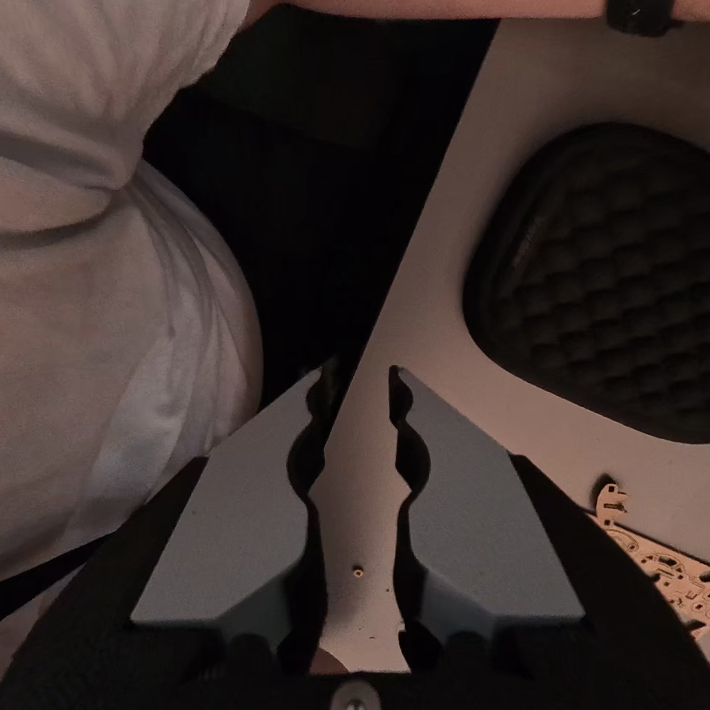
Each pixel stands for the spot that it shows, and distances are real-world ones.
What distance separates the spot at pixel [475, 487] from the spot at pixel [391, 437]?
7.7 in
I'm trying to figure out how much farther back the spot at pixel [187, 371] is than the spot at pixel [122, 112]. Any idea?
2.7 in
Which lies at a shorter distance from the camera: the spot at pixel [453, 230] or the spot at pixel [391, 437]?
the spot at pixel [453, 230]
What is the true 3D distance from the spot at pixel [161, 158] to the spot at pixel [453, 230]?
10.1 in
Is the distance from the camera to the spot at pixel [475, 487] smaller than the distance from the camera to the spot at pixel [686, 490]?
yep
Find the distance between the spot at pixel [122, 112] and the spot at pixel [187, 371].
4.6 in
distance camera the spot at pixel [161, 158]
14.5 in
